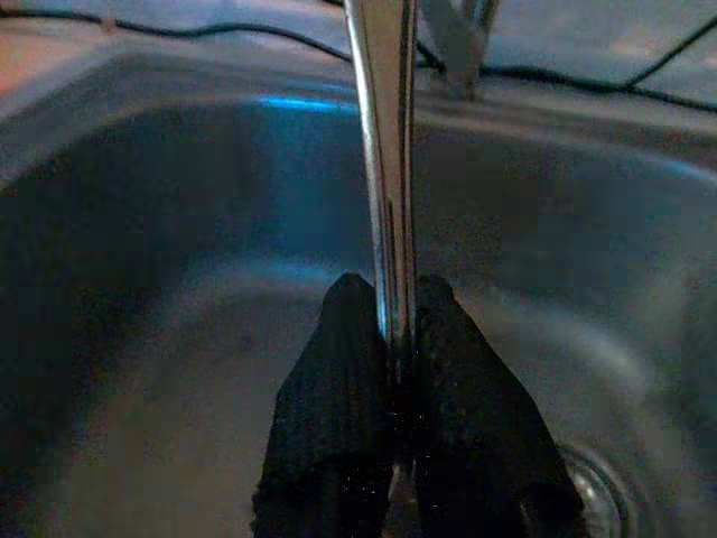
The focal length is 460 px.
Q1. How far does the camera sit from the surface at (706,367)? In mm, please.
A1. 299 mm

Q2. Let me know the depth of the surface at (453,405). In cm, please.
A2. 6.2 cm

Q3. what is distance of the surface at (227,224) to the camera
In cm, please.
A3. 34.6 cm

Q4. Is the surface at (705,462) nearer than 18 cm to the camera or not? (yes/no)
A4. No

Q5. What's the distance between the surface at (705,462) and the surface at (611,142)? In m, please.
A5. 0.221 m

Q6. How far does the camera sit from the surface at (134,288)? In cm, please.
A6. 31.9 cm

